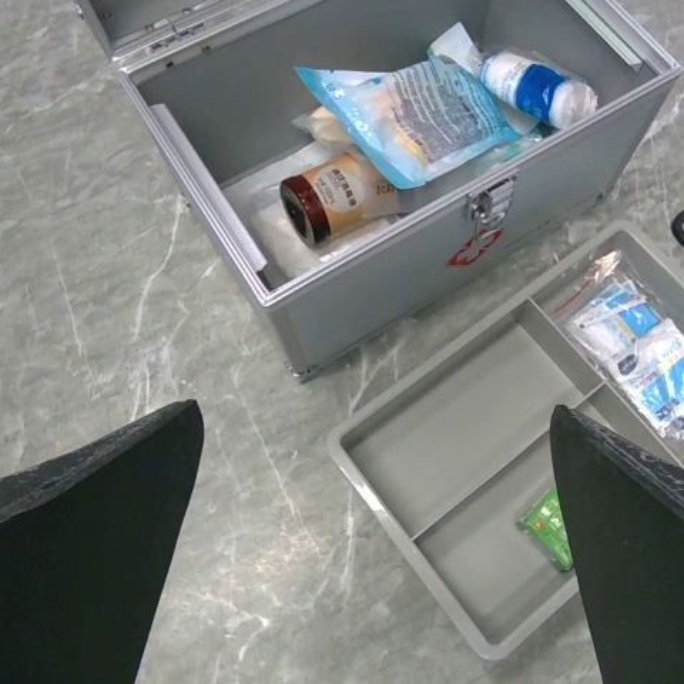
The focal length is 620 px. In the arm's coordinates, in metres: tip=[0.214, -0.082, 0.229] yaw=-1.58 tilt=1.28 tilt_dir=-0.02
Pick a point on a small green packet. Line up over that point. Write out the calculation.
Small green packet: at (540, 523)
Going straight down, the gripper lands at: (375, 515)
Gap right in the picture ≈ 0.091 m
Gap up in the picture ≈ -0.001 m
Picture right, in the arm's axes = (cos(yaw), sin(yaw)) = (cos(-1.58), sin(-1.58)) = (-0.009, -1.000)
Picture up, in the arm's axes = (-sin(yaw), cos(yaw)) = (1.000, -0.009)
Move = gap right × picture right + gap up × picture up = 0.091 × (-0.009, -1.000) + (-0.001) × (1.000, -0.009) = (-0.002, -0.091) m
Target = tip + move = (0.214, -0.082) + (-0.002, -0.091) = (0.212, -0.173) m
Length of the move = √((-0.002)² + (-0.091)²) = 0.091 m
Already lined up (within 0.02 m)? 0.091 ≥ 0.02, so no
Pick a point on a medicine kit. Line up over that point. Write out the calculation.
Medicine kit: at (210, 56)
Going straight down, the gripper lands at: (375, 515)
Gap right in the picture ≈ -0.096 m
Gap up in the picture ≈ 0.233 m
Picture right, in the arm's axes = (cos(yaw), sin(yaw)) = (cos(-1.58), sin(-1.58)) = (-0.009, -1.000)
Picture up, in the arm's axes = (-sin(yaw), cos(yaw)) = (1.000, -0.009)
Move = gap right × picture right + gap up × picture up = -0.096 × (-0.009, -1.000) + 0.233 × (1.000, -0.009) = (0.234, 0.094) m
Target = tip + move = (0.214, -0.082) + (0.234, 0.094) = (0.448, 0.012) m
Length of the move = √(0.234² + 0.094²) = 0.252 m
Already lined up (within 0.02 m)? 0.252 ≥ 0.02, so no
